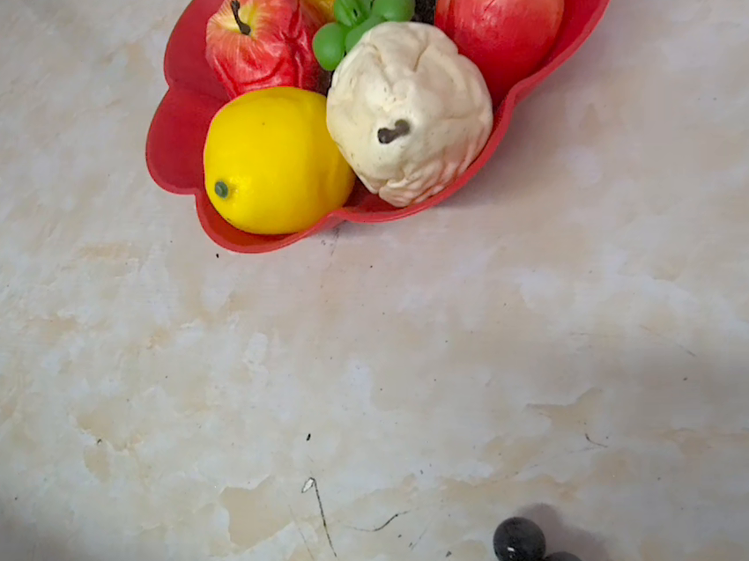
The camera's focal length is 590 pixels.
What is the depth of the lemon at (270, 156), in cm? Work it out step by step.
Actual span ≈ 6.2 cm
Opposite edges: (246, 93), (298, 230)
Span in pixels = √((298 - 246)² + (230 - 93)²) = 147 px
Distance = focal length · actual span / span in pixels = 590 · 6.2 / 147 = 24.9 cm
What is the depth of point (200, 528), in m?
0.290
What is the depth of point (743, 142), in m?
0.242
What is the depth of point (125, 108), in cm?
45.8
